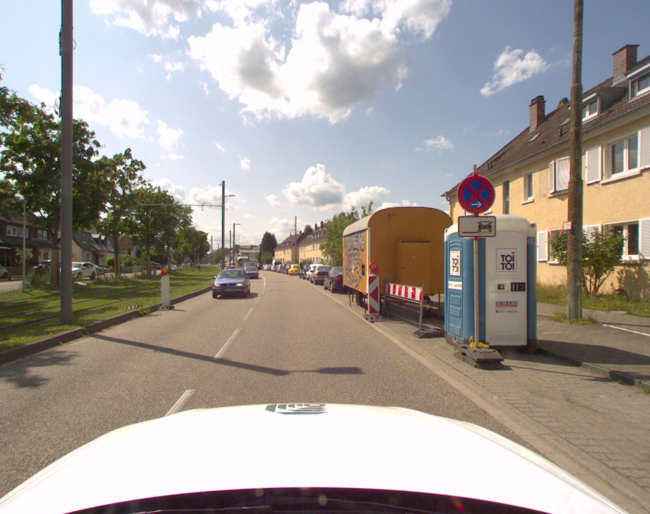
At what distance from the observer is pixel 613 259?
12.8 meters

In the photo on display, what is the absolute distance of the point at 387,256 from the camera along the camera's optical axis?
1052 cm

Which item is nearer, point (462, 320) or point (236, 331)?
point (462, 320)

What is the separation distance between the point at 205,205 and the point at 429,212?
30.4 m

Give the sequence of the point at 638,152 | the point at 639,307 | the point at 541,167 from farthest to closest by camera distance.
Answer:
the point at 541,167, the point at 638,152, the point at 639,307

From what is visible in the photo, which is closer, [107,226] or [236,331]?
[236,331]

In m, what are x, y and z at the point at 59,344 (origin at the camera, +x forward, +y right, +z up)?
(6.84, -5.35, -1.73)

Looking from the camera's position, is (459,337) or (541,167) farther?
(541,167)

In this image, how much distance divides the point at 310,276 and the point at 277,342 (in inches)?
1011

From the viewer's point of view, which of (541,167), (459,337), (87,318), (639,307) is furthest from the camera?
(541,167)

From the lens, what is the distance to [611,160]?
17599 millimetres

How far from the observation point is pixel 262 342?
23.6 ft

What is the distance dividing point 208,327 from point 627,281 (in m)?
14.0

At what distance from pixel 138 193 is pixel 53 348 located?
107 ft

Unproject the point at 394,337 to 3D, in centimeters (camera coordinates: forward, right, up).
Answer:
(769, 138, -163)

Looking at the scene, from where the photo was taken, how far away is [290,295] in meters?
18.1

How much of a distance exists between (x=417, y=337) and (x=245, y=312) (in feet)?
20.1

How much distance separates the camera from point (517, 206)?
19.6m

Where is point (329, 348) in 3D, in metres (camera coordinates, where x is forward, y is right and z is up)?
(6.66, 0.04, -1.64)

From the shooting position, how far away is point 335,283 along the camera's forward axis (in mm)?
19153

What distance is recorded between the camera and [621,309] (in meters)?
11.1

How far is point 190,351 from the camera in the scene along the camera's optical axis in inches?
248

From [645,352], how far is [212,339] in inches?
290
